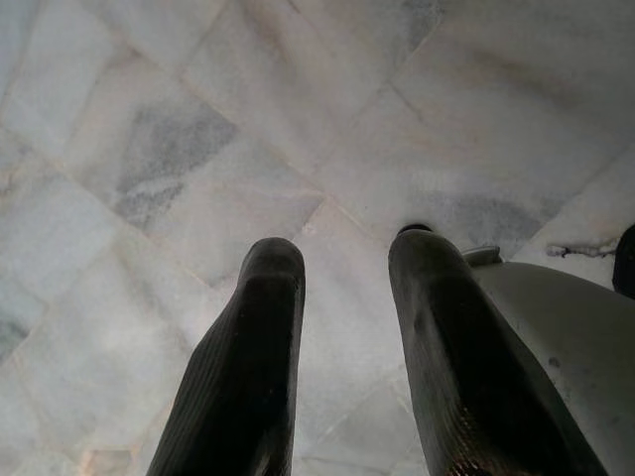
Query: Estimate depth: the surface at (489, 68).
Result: 58.5 cm
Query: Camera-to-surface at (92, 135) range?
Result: 69.6 cm
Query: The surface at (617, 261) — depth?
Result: 56.6 cm
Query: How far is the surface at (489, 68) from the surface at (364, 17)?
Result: 20.1 cm
